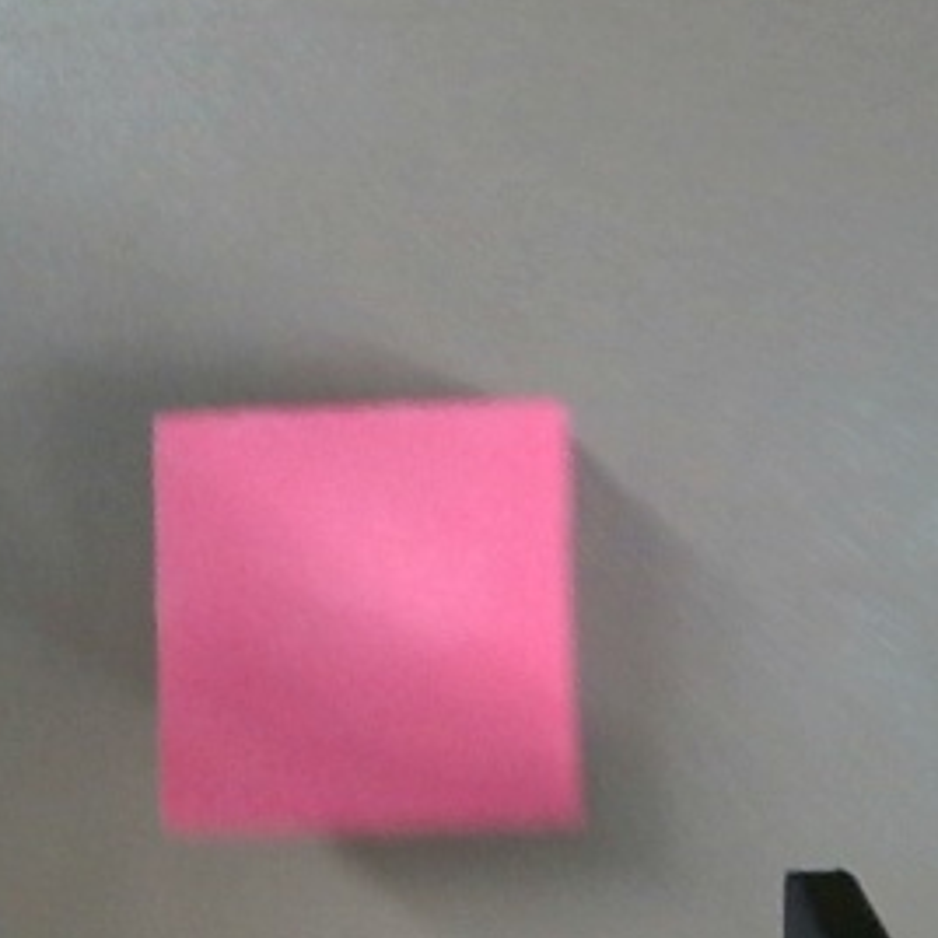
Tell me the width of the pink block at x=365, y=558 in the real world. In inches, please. about 2.4in
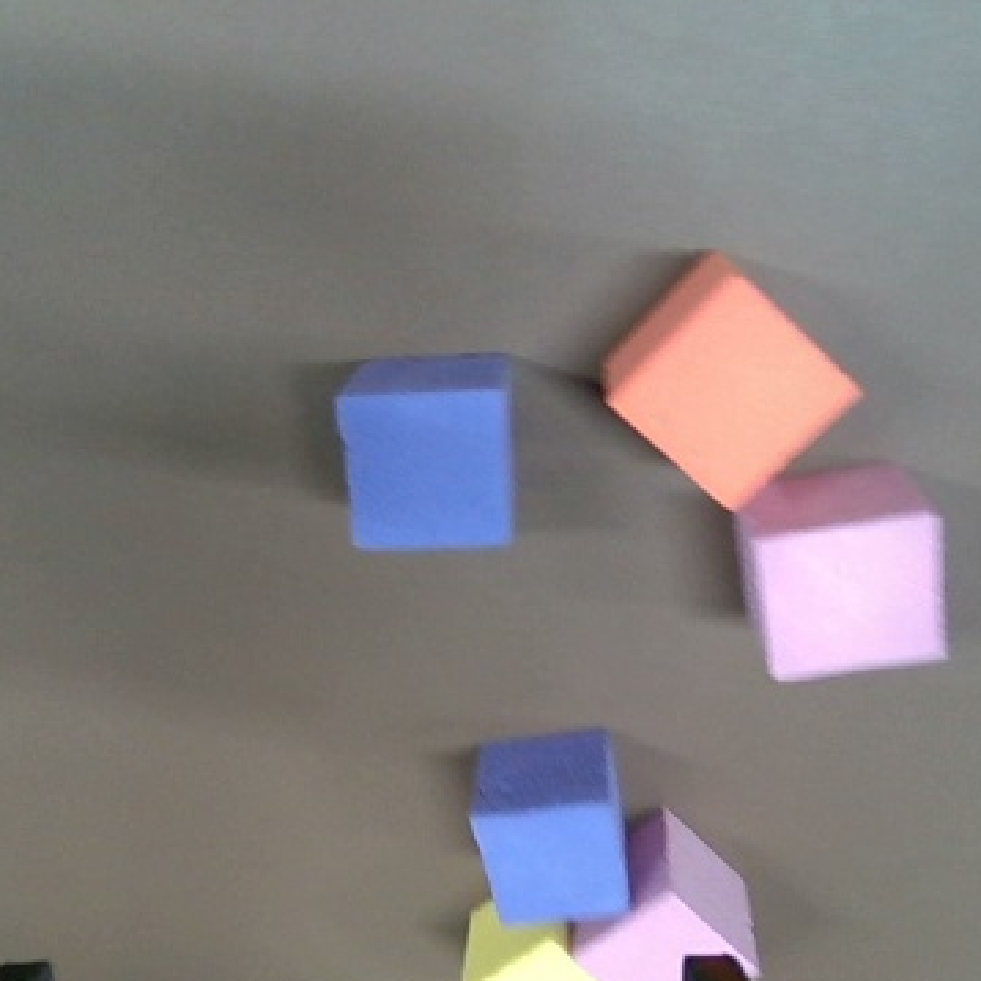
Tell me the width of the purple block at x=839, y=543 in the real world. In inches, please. about 2.6in
